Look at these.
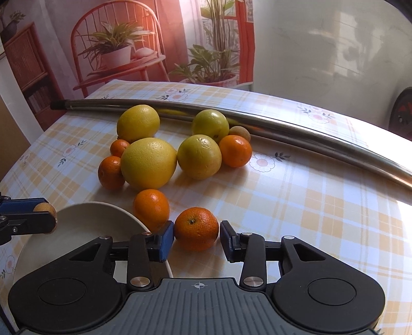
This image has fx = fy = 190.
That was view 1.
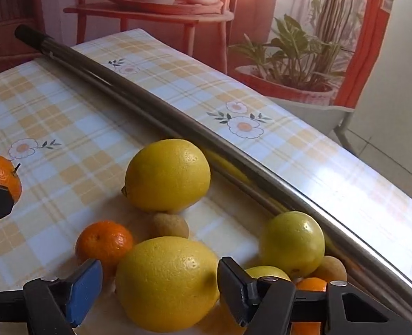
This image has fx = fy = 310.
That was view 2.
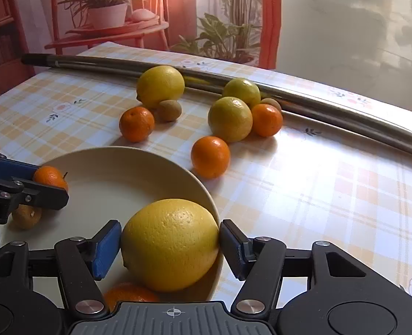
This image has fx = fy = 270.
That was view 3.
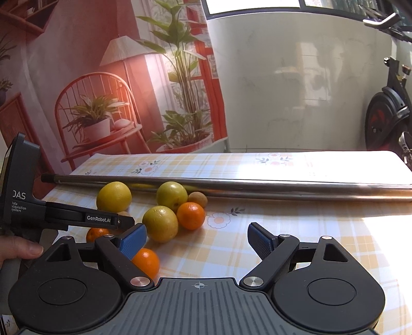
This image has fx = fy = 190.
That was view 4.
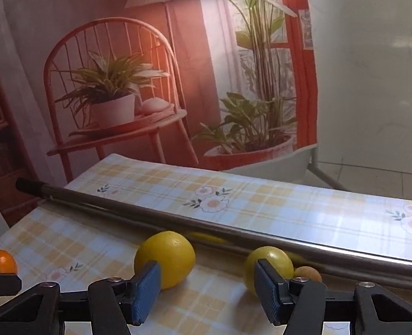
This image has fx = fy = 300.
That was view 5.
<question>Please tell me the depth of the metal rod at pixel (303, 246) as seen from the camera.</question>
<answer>27.3 cm</answer>
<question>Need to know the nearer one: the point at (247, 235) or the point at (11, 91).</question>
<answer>The point at (247, 235)</answer>
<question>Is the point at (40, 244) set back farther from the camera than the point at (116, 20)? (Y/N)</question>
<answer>N</answer>
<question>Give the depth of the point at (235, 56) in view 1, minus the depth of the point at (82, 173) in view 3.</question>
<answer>62.5 cm</answer>
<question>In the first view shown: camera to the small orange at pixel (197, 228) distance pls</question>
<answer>13.6 cm</answer>
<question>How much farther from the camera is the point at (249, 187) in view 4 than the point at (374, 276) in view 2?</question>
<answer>6.2 cm</answer>
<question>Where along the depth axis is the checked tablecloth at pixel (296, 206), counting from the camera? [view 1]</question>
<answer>17.8 cm</answer>
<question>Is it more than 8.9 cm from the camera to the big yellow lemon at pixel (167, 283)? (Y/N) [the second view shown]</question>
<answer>Y</answer>
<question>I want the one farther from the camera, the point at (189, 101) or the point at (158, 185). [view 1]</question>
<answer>The point at (189, 101)</answer>
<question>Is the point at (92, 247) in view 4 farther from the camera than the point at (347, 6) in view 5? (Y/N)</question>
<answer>N</answer>
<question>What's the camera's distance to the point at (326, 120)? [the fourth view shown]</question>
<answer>106.8 cm</answer>
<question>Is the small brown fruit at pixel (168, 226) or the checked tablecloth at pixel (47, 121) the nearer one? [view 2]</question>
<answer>The small brown fruit</answer>
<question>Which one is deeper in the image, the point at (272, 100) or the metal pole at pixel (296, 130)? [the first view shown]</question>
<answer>The point at (272, 100)</answer>
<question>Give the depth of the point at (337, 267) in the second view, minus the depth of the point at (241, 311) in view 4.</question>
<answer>15.9 cm</answer>
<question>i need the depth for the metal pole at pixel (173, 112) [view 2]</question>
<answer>30.0 cm</answer>
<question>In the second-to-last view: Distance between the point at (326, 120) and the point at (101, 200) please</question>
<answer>138.4 cm</answer>
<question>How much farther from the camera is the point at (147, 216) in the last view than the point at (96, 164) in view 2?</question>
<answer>9.9 cm</answer>
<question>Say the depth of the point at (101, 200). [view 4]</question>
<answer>27.9 cm</answer>
